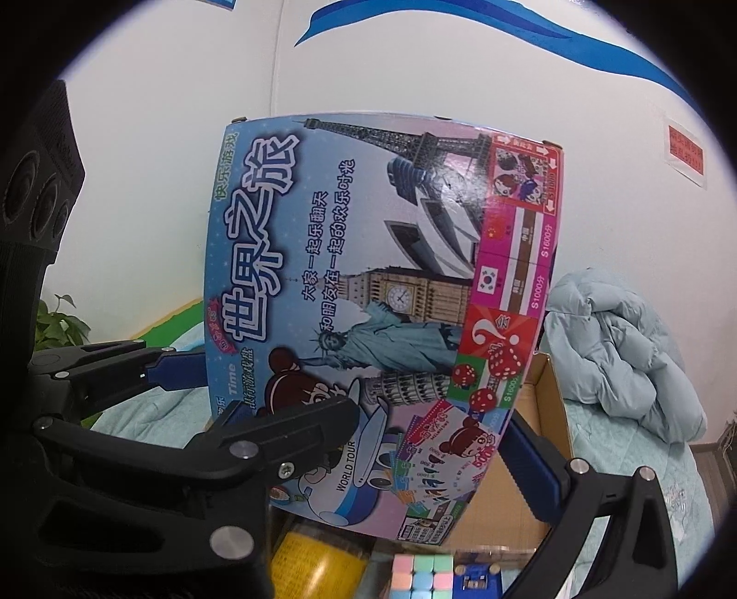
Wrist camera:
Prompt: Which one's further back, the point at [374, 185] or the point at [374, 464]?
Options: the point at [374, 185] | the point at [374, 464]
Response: the point at [374, 464]

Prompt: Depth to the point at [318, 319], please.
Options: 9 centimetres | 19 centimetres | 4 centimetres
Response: 9 centimetres

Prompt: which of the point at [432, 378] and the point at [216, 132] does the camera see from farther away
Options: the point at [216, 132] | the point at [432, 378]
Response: the point at [216, 132]

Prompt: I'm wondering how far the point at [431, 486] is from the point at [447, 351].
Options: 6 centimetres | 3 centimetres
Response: 6 centimetres

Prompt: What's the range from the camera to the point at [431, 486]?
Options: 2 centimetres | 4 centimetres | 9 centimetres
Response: 9 centimetres

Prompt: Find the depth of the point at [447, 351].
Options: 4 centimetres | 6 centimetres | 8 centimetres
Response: 8 centimetres

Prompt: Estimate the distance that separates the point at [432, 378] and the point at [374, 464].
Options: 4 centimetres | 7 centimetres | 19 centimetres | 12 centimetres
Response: 4 centimetres

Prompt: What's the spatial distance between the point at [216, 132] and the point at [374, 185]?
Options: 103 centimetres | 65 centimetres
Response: 103 centimetres

